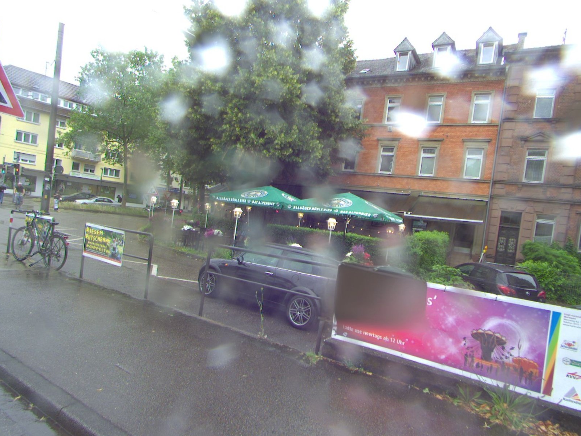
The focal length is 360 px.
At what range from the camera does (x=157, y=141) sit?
2555 centimetres

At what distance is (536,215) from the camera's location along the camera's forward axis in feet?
68.2

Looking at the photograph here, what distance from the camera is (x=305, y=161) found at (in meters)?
20.1

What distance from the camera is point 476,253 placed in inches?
878

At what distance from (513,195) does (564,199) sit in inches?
98.4

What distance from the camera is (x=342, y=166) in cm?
2715

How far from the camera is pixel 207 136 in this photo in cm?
2012

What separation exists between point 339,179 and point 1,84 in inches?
949

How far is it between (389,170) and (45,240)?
2779cm

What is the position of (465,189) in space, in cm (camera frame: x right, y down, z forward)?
(1120, -174, 2282)

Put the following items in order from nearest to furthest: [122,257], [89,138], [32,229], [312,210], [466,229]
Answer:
1. [122,257]
2. [32,229]
3. [312,210]
4. [466,229]
5. [89,138]

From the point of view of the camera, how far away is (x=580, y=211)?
65.0 feet

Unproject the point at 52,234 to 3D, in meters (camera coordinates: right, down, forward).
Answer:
(-4.92, 0.34, 7.46)

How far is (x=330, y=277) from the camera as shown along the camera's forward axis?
6.63m

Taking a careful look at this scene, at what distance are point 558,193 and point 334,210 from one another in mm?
15293

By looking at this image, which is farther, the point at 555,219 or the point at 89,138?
the point at 89,138

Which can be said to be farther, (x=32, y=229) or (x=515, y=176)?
(x=515, y=176)

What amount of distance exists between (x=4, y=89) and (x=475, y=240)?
23711 mm

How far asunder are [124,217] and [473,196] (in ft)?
90.9

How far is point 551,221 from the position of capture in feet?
67.5

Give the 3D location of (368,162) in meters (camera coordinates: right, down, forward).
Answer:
(5.67, -3.87, 26.09)

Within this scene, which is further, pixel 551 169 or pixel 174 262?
pixel 551 169

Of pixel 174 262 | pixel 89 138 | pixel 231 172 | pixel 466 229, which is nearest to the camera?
pixel 174 262
